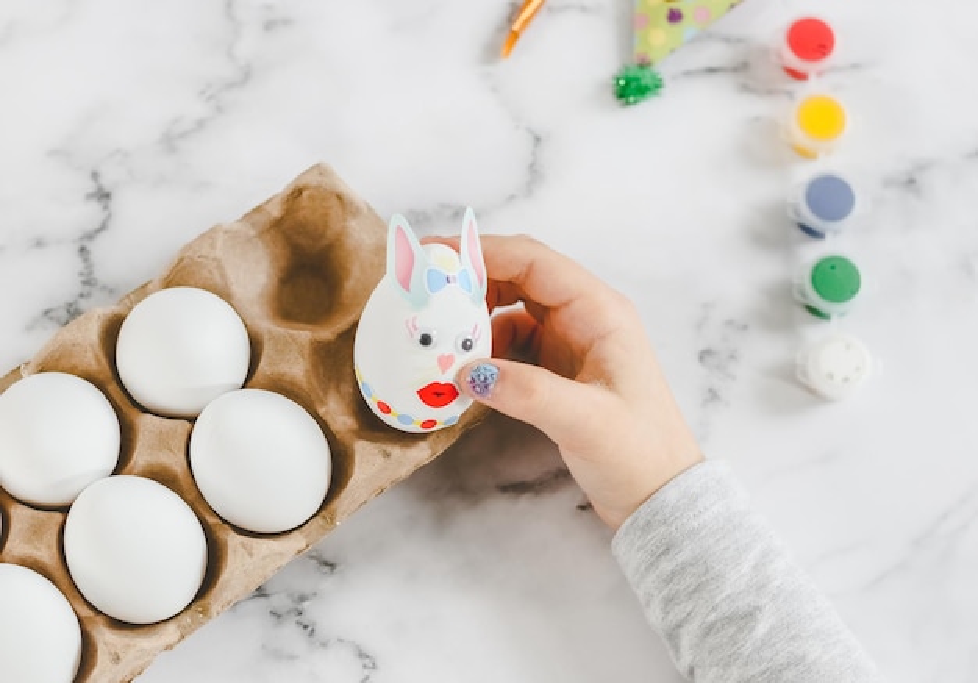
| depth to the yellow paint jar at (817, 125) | 0.718 meters |
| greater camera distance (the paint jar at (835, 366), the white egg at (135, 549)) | the paint jar |
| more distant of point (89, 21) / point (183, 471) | point (89, 21) |
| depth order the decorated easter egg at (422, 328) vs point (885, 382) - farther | point (885, 382) |
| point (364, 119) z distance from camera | 0.717 meters |
